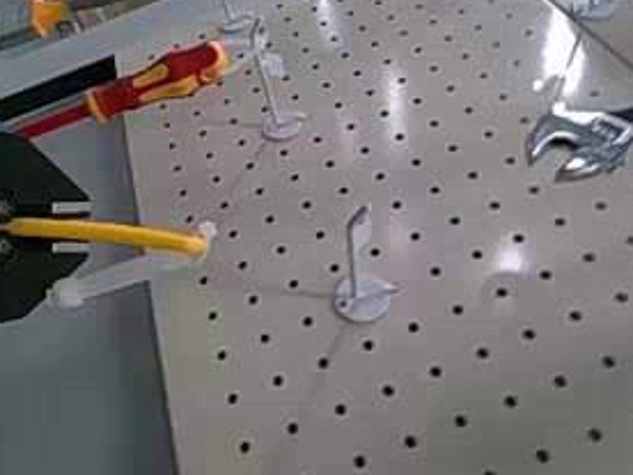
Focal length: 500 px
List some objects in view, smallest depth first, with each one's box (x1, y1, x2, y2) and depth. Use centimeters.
- white metal hook: [335, 204, 397, 324], 30.8 cm
- orange gray tool: [18, 41, 229, 138], 33.2 cm

